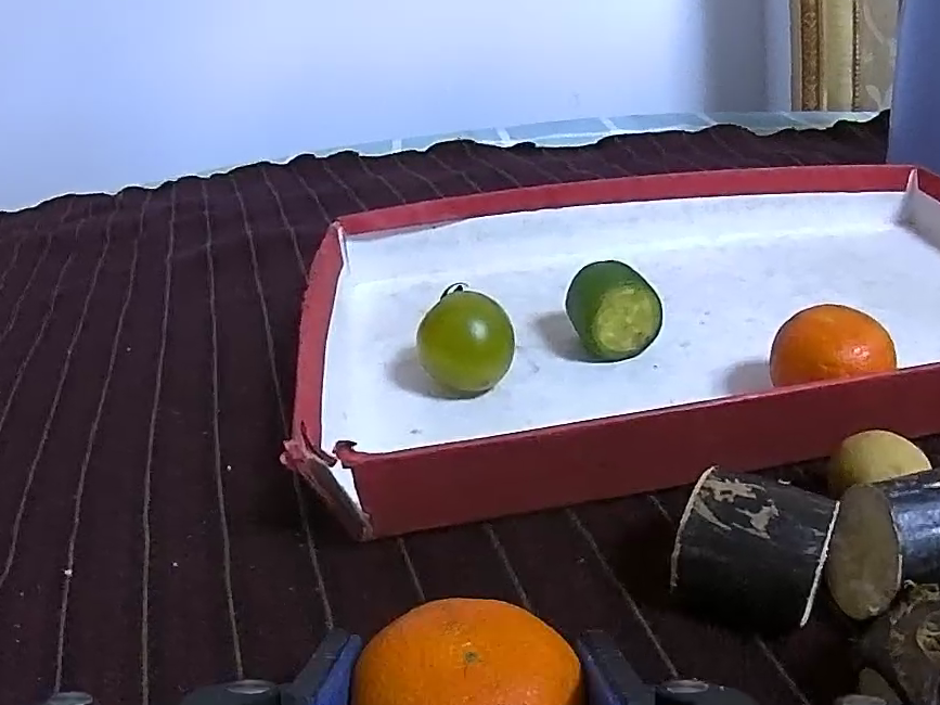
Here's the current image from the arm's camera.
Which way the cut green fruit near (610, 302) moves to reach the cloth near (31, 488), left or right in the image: left.
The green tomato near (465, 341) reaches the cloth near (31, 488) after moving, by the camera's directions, 0.159 m to the left, 0.051 m down and 0.006 m back.
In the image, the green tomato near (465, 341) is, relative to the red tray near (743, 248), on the left.
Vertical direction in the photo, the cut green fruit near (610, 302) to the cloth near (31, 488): down.
